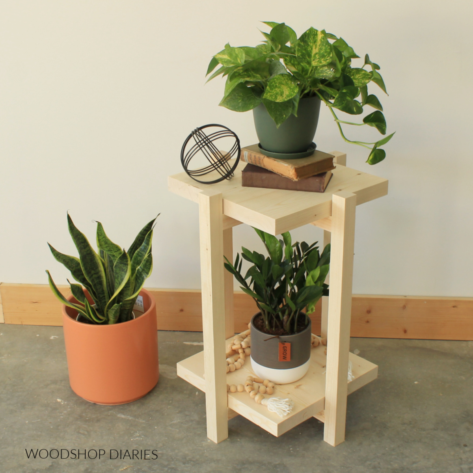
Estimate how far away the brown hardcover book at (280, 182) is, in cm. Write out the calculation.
Edge pixels: (241, 174), (329, 182)
Actual span ≈ 20.4 cm
Span in the image = √((329 - 241)² + (182 - 174)²) = 88 px
Focal length ≈ 520 px
Depth = focal length · actual span / span in the image = 520 · 20.4 / 88 = 120.5 cm
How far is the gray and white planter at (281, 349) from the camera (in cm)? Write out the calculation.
Edge pixels: (259, 312), (259, 377)
Actual span ≈ 17.1 cm
Span in the image = 377 - 312 = 65 px
Depth = focal length · actual span / span in the image = 520 · 17.1 / 65 = 136.8 cm
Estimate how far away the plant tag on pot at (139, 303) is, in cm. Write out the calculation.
Edge pixels: (139, 294), (139, 311)
Actual span ≈ 5.2 cm
Span in the image = 311 - 294 = 17 px
Depth = focal length · actual span / span in the image = 520 · 5.2 / 17 = 159.1 cm
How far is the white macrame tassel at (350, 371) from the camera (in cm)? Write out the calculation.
Edge pixels: (349, 360), (349, 381)
Actual span ≈ 6.0 cm
Span in the image = 381 - 360 = 21 px
Depth = focal length · actual span / span in the image = 520 · 6.0 / 21 = 148.6 cm
